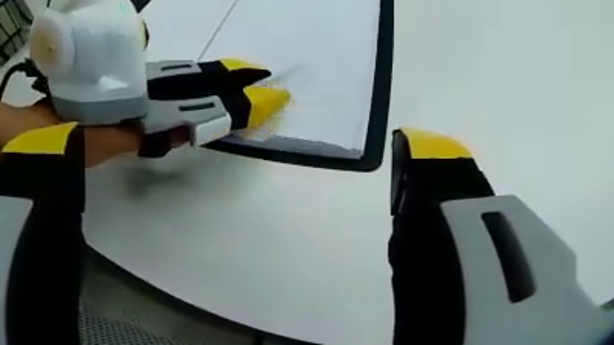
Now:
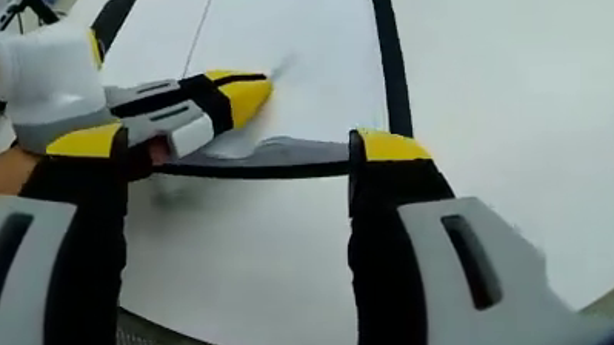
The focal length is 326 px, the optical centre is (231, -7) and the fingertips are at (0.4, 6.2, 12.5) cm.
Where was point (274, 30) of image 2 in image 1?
[289, 40]
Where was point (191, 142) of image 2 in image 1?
[209, 135]
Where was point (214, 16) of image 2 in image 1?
[238, 15]
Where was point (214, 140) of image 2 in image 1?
[229, 135]
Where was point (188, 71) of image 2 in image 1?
[205, 55]
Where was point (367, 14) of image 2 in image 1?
[370, 49]
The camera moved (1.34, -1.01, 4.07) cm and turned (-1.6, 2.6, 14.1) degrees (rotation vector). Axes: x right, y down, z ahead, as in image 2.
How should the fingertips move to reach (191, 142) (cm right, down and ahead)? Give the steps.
In image 1: (209, 135)
Lens distortion: too large to triangulate
Estimated depth ≈ 18.6 cm
Right of the camera ≈ -2.5 cm
Down from the camera ≈ 9.2 cm
From the fingertips = (right, down, depth) − fingertips = (-2.5, 9.2, 18.6) − (0.4, 6.2, 12.5) = (-2.9, 3.0, 6.1) cm
Between the fingers? no
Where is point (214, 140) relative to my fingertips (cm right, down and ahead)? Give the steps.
In image 1: (229, 135)
Lens distortion: too large to triangulate
Estimated depth ≈ 23.1 cm
Right of the camera ≈ -1.3 cm
Down from the camera ≈ 11.2 cm
From the fingertips = (right, down, depth) − fingertips = (-1.3, 11.2, 23.1) − (0.4, 6.2, 12.5) = (-1.7, 5.0, 10.6) cm
Between the fingers? no
